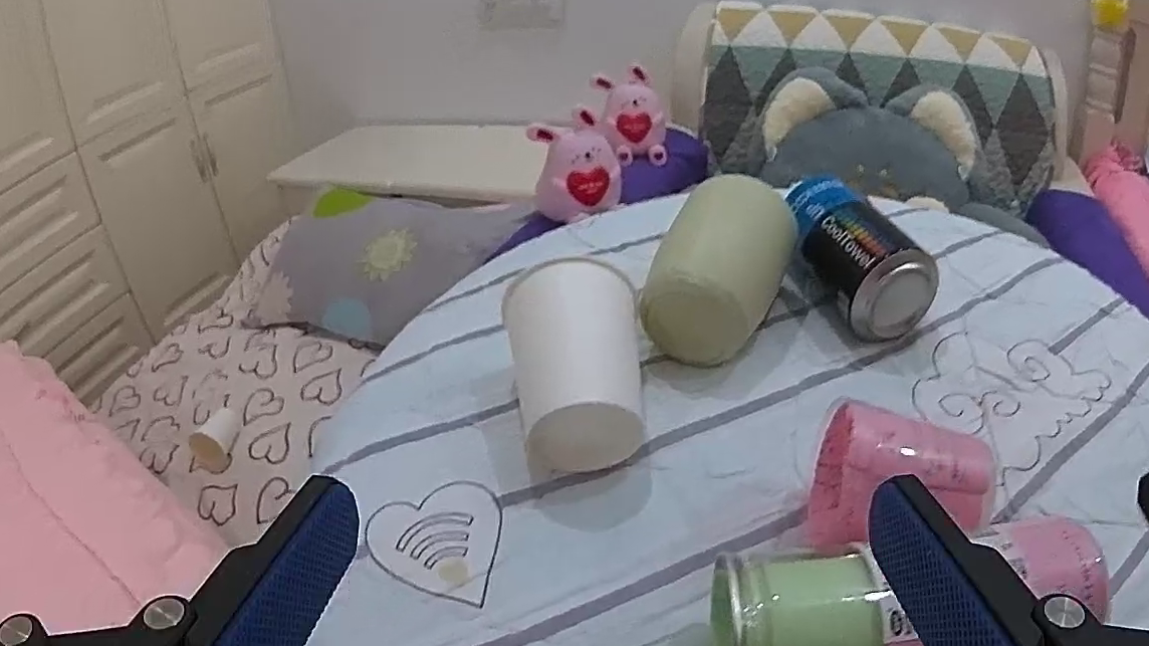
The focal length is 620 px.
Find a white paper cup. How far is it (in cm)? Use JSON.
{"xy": [569, 309], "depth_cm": 29.0}
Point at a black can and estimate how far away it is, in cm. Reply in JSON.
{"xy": [887, 282], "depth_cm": 32.1}
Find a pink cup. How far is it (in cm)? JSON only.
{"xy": [871, 446], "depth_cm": 20.1}
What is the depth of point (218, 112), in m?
1.554
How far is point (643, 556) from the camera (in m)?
0.240
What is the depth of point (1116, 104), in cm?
88.3
